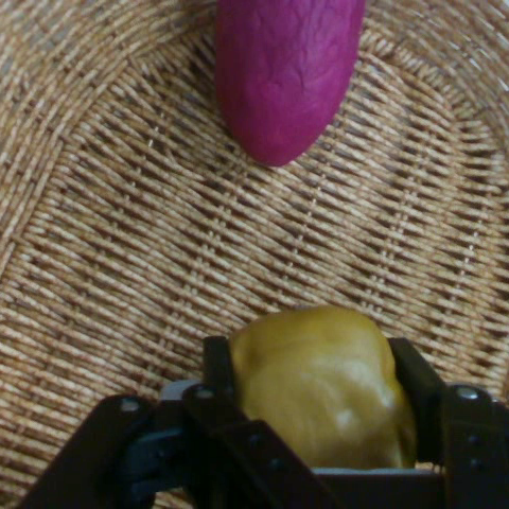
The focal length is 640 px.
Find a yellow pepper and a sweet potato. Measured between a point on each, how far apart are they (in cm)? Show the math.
Yellow pepper: at (323, 384), depth ~ 14.6 cm
Sweet potato: at (286, 69), depth ~ 19.4 cm
Difference across the image ~ 8.5 cm
Depth difference = 19.4 - 14.6 = 4.8 cm
Total distance = sqrt(difference across the image**2 + depth difference**2) = sqrt(8.5**2 + 4.8**2) = 9.8 cm
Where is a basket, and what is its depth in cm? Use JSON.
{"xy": [20, 265], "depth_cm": 21.7}
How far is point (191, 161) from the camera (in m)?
0.232
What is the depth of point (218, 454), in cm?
11.2
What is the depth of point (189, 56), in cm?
23.6
